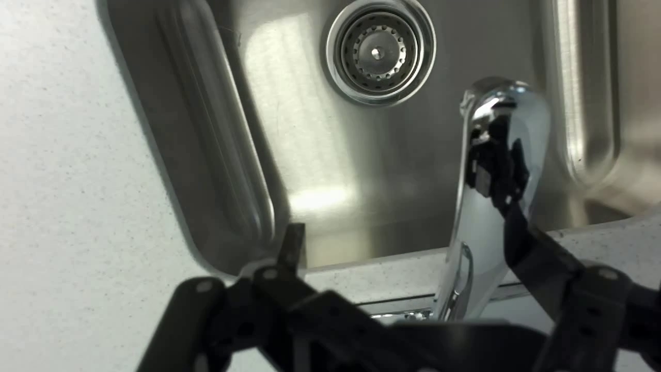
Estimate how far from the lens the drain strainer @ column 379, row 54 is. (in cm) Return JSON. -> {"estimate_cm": 41.9}
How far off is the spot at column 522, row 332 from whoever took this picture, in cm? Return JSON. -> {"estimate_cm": 9.3}
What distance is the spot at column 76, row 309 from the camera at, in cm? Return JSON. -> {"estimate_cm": 35.9}
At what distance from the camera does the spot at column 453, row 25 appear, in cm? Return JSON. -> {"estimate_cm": 39.3}
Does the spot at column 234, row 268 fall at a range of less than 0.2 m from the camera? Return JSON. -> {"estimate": false}
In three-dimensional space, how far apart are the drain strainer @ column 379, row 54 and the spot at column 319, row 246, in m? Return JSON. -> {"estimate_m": 0.224}
